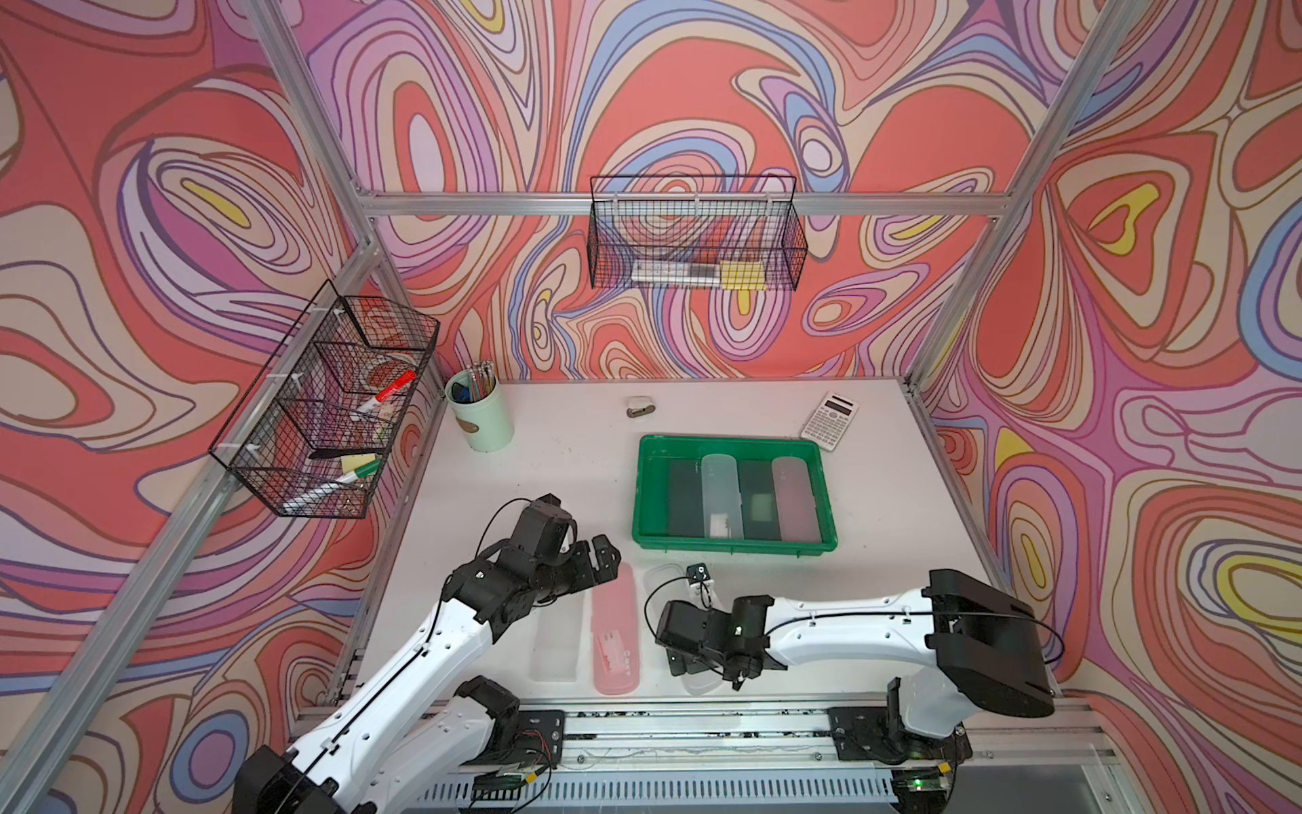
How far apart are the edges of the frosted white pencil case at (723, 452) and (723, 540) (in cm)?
19.5
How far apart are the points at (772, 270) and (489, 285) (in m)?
0.590
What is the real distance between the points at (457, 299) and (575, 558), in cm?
68.0
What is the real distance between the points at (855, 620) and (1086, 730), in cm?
60.4
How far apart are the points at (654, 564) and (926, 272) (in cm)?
82.7
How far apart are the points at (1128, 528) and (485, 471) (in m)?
1.285
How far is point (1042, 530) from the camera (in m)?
0.859
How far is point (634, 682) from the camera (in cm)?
79.5
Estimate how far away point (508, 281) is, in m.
1.063
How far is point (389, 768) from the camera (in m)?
0.507
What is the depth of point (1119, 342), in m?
0.715
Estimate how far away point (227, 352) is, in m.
0.646
